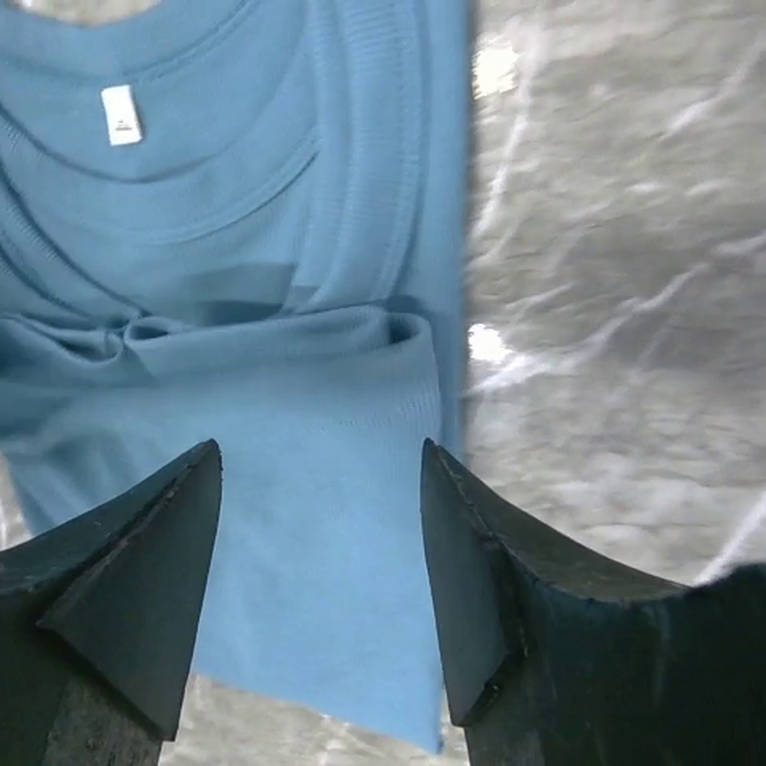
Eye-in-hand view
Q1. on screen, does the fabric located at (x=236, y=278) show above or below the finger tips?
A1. Above

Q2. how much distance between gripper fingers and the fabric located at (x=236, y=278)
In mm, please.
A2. About 83 mm

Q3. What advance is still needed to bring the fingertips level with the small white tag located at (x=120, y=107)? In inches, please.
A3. About 4.3 in

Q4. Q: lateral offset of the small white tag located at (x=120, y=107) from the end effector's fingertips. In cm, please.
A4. 6.5 cm to the left

